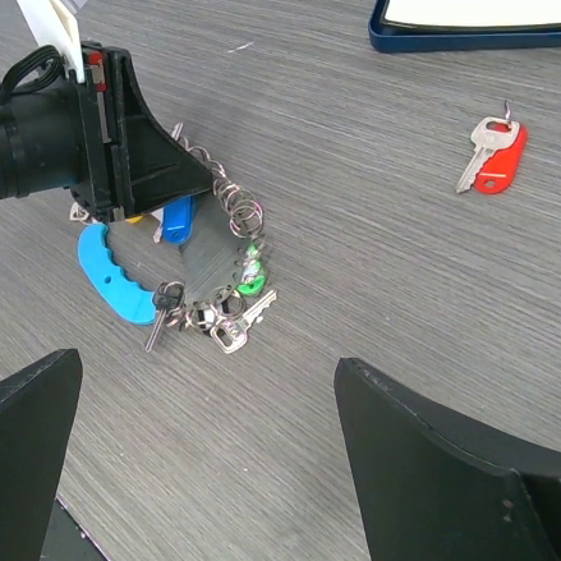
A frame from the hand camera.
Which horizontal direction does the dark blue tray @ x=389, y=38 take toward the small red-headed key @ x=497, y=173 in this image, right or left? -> right
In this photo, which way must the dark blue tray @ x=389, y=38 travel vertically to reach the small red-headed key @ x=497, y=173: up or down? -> down
